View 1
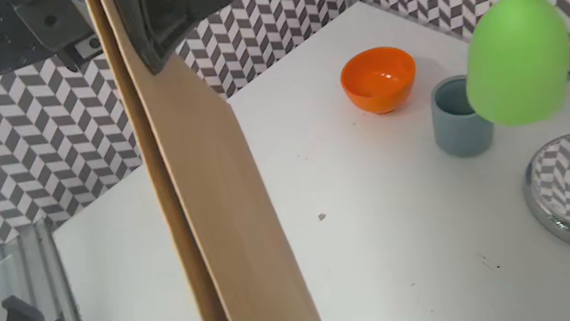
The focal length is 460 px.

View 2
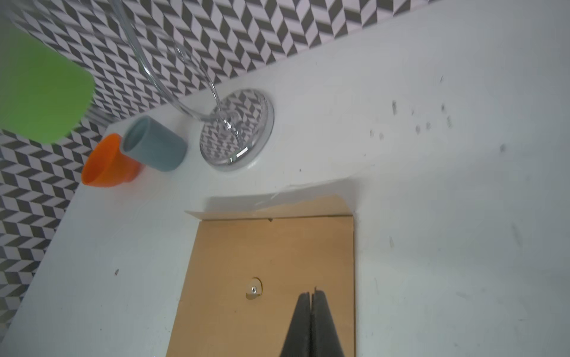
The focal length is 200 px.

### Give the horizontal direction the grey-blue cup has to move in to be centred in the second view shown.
Right.

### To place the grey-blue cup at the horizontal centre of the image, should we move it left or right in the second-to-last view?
Left.

